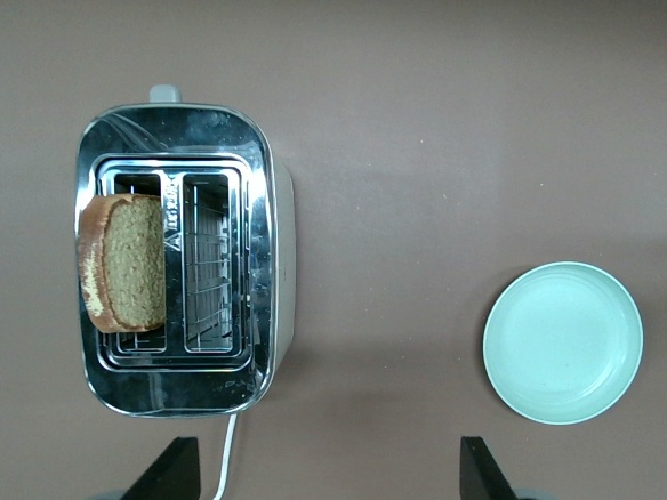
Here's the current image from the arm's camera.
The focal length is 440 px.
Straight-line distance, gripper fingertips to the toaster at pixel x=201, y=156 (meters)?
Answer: Approximately 0.257 meters.
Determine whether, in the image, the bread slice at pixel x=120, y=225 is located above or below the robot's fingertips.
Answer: In the image, the bread slice at pixel x=120, y=225 is above the robot's fingertips.
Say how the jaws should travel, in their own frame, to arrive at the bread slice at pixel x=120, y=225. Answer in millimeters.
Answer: It's 161 millimeters to the left, 87 millimeters up and 159 millimeters forward in the gripper's frame.
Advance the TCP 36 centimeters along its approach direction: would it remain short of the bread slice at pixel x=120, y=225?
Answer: Nope.
